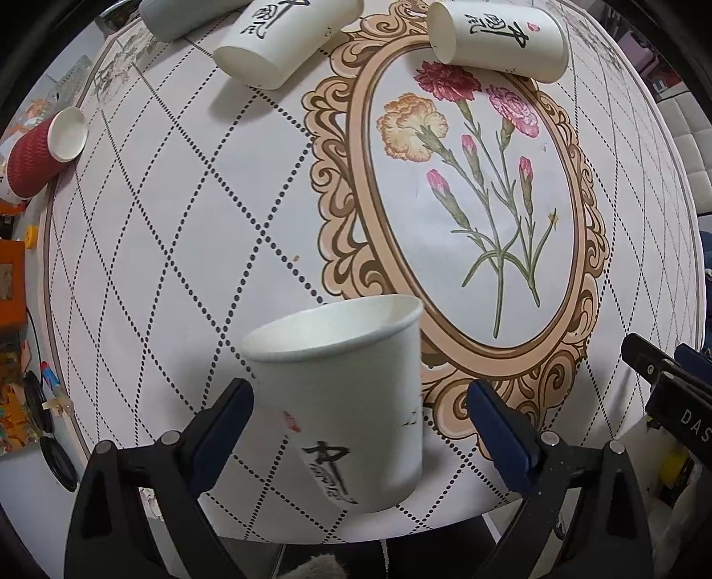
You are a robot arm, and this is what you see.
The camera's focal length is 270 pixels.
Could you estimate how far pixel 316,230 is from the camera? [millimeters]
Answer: 144 millimeters
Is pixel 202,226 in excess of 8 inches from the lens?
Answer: No
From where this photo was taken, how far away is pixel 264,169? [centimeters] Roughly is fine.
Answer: 14 centimeters
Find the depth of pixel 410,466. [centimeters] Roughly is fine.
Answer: 10 centimeters
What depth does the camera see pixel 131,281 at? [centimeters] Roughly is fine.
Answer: 14 centimeters
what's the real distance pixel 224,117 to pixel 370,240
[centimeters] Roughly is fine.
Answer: 13 centimeters
